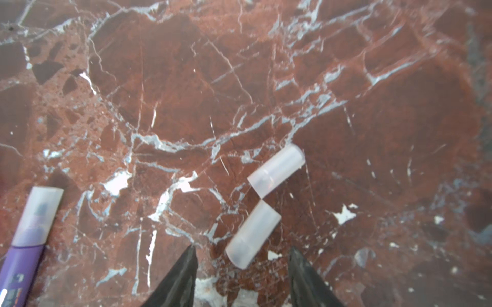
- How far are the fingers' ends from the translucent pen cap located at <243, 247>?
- 1.2 cm
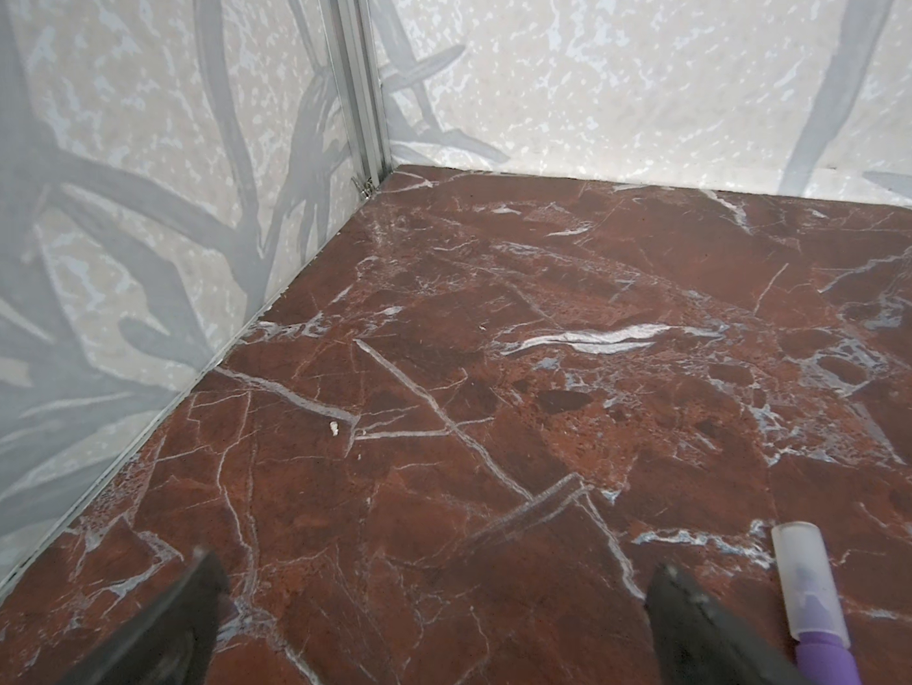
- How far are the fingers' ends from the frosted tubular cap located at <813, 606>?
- 14.3 cm
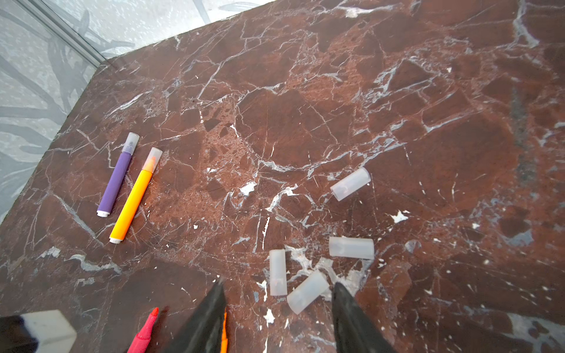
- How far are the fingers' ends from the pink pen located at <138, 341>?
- 19.7 cm
